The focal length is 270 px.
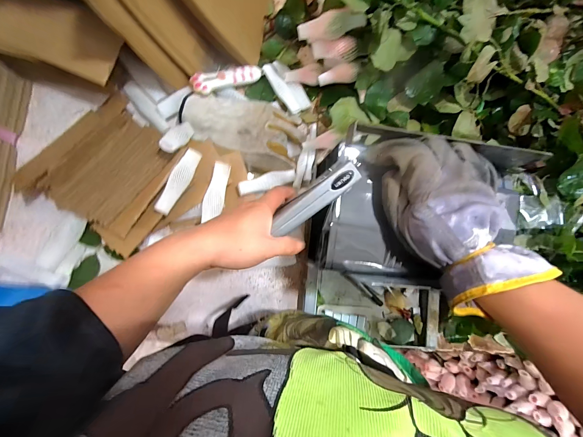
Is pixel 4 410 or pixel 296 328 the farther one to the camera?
pixel 296 328

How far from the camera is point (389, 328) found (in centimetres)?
44.7

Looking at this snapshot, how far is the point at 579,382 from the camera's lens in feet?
0.627

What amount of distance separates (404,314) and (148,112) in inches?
20.25

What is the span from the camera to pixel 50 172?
0.351 meters

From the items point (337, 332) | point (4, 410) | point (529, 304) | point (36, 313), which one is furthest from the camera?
point (337, 332)

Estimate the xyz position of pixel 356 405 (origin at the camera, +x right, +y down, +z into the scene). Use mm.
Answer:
(30, 87, 128)

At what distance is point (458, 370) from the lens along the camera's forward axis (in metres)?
0.717

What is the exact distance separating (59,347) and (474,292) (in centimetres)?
30.7

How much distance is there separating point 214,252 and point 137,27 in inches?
11.22

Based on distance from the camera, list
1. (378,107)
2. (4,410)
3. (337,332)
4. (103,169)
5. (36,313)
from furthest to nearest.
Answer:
(378,107) → (103,169) → (337,332) → (36,313) → (4,410)

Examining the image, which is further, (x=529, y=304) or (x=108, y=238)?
(x=108, y=238)

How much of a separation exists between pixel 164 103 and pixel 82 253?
0.815 ft

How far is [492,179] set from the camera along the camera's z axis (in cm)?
28.3

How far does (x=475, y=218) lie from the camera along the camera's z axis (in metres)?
0.254

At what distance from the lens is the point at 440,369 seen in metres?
0.739

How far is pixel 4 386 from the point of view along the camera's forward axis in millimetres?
153

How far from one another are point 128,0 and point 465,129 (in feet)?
1.467

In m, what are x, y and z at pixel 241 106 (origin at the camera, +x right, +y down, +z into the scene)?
(-0.076, -0.171, 0.419)

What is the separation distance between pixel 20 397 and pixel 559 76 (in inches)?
27.00

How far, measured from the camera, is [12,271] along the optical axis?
1.316ft

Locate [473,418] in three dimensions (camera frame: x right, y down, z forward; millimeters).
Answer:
(94, 103, 142)

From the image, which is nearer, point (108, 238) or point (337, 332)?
point (337, 332)
